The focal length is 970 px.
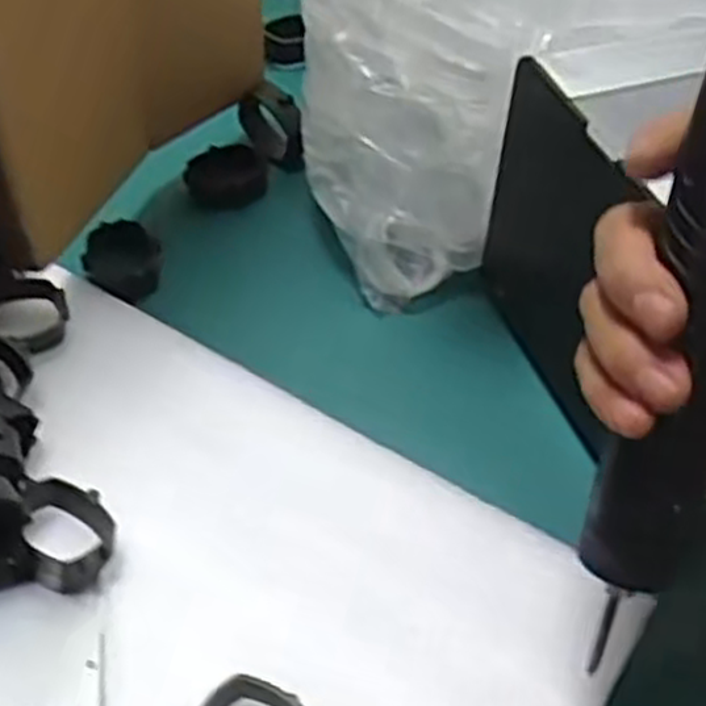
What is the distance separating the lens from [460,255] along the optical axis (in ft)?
1.721

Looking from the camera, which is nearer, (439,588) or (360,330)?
(439,588)

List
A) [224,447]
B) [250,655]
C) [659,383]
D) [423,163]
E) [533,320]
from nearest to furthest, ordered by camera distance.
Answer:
1. [659,383]
2. [250,655]
3. [224,447]
4. [423,163]
5. [533,320]

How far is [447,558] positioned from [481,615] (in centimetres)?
2.9

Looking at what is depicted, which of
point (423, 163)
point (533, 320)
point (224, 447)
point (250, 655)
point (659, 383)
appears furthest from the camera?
point (533, 320)

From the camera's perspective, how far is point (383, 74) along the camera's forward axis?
490 millimetres

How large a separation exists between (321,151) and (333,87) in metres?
0.039

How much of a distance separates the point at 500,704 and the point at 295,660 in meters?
0.082

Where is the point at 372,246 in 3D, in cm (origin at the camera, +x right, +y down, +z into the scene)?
(1.0, -5.7, 51.4)

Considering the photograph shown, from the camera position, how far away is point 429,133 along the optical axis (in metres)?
0.486

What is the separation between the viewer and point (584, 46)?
1.396 ft

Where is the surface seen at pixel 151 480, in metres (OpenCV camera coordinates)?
(-0.091, 0.058, 0.437)

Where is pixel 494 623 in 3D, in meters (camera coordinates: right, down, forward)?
(0.057, 0.109, 0.392)

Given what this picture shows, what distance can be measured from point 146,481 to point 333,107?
224mm

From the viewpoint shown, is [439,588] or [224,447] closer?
[439,588]

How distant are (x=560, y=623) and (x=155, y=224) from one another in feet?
1.084

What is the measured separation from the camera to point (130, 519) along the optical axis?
0.425 m

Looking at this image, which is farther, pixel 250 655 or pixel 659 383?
pixel 250 655

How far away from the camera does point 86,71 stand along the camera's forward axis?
550 millimetres

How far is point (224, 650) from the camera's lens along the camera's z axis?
39.3 centimetres

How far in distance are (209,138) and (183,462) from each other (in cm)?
23.5

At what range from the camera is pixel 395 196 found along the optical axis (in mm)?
505

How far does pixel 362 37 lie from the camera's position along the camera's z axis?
489 millimetres
